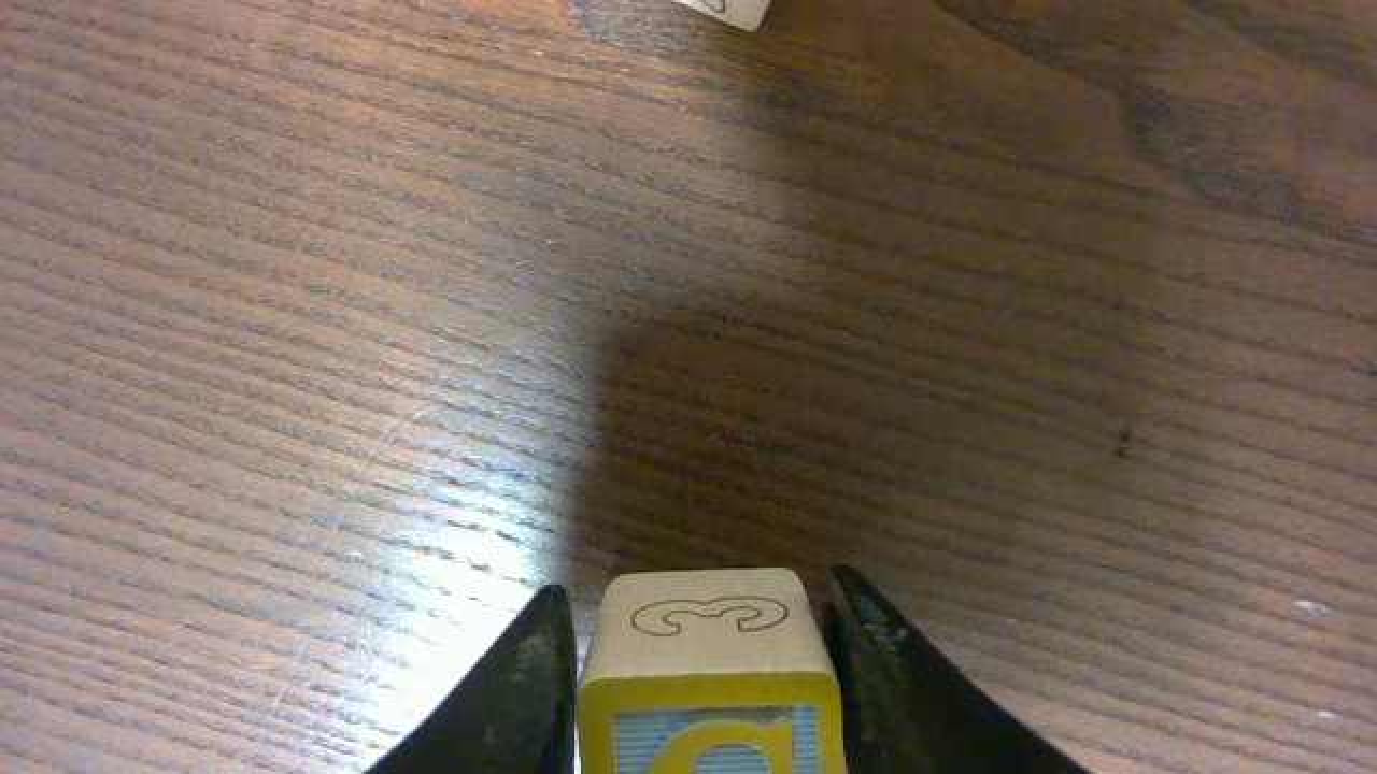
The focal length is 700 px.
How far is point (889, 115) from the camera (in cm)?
9.9
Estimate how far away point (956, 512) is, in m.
0.105
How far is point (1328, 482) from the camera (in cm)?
10.3
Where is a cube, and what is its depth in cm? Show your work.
Location: (711, 695)
Opposite edges: (584, 671), (833, 671)
Span in pixels = 833 - 584 = 249 px
Real span ≈ 2.8 cm
Distance from the camera = focal length · real span / span in pixels = 700 · 2.8 / 249 = 7.9 cm
